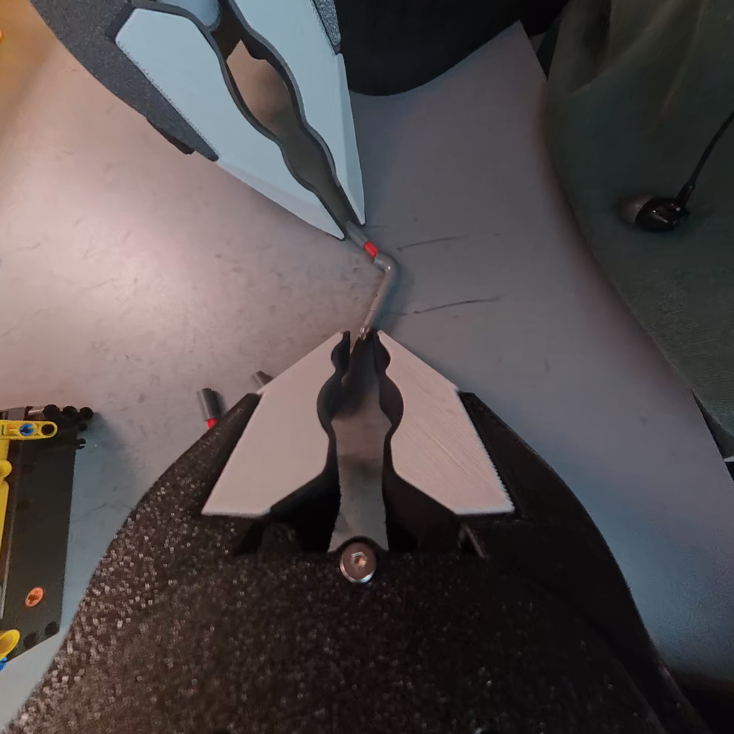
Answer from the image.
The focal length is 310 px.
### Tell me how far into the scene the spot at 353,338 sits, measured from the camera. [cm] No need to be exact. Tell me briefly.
In camera coordinates, the spot at 353,338 has a depth of 16 cm.

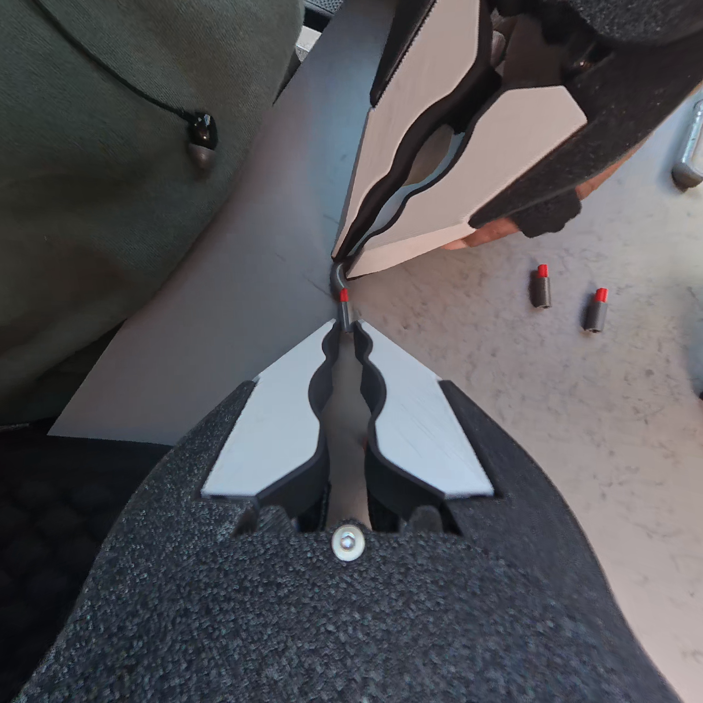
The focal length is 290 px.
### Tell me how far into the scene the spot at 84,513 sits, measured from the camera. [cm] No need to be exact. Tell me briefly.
In camera coordinates, the spot at 84,513 has a depth of 12 cm.

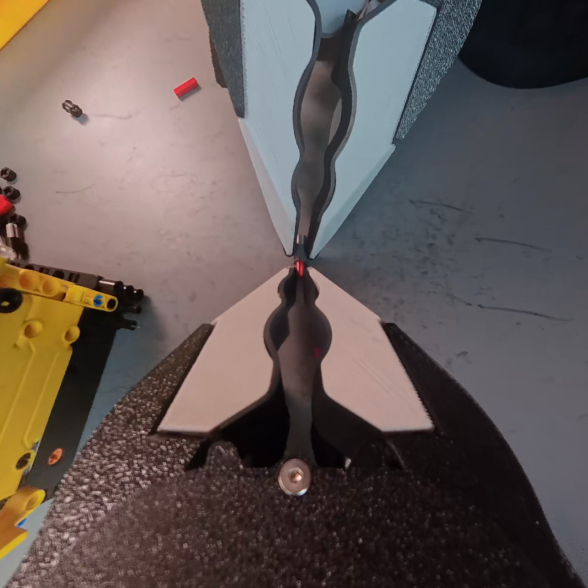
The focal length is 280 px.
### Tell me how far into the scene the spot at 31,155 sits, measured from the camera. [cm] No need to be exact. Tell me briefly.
In camera coordinates, the spot at 31,155 has a depth of 19 cm.

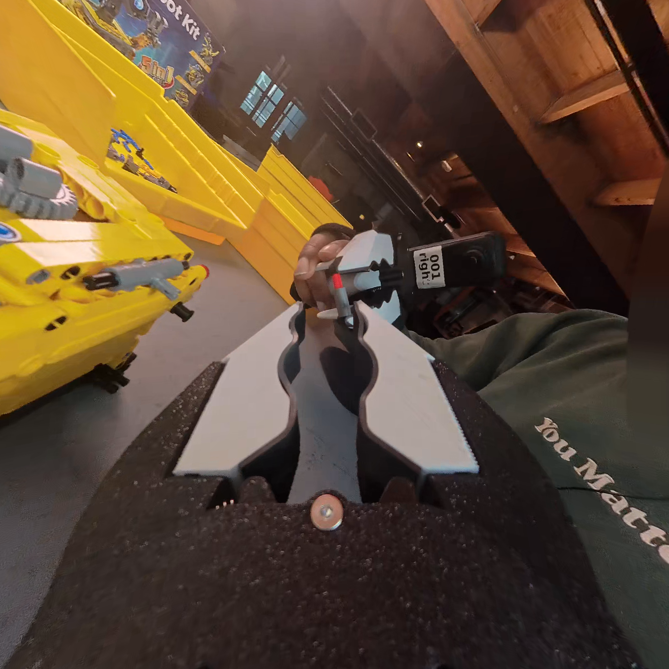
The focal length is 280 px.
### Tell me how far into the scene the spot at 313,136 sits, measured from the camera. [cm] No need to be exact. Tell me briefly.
In camera coordinates, the spot at 313,136 has a depth of 454 cm.

